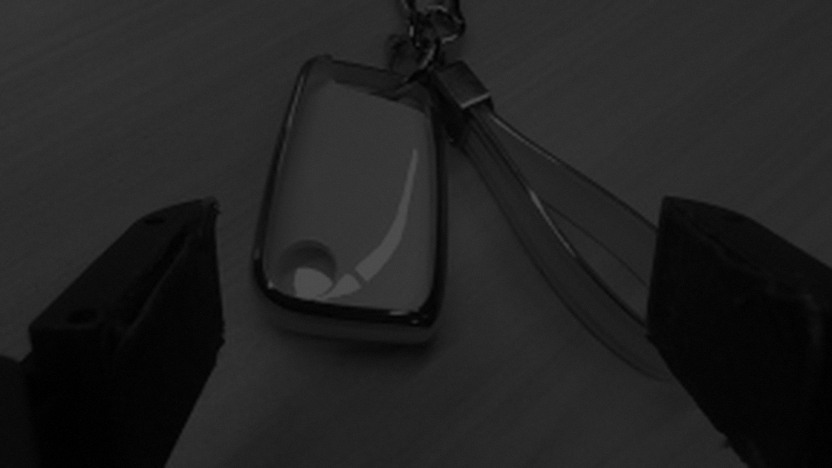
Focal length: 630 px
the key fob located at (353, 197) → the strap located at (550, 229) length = 4 centimeters
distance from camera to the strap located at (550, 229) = 14 centimeters
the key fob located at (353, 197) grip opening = 4 centimeters
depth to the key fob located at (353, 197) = 14 centimeters
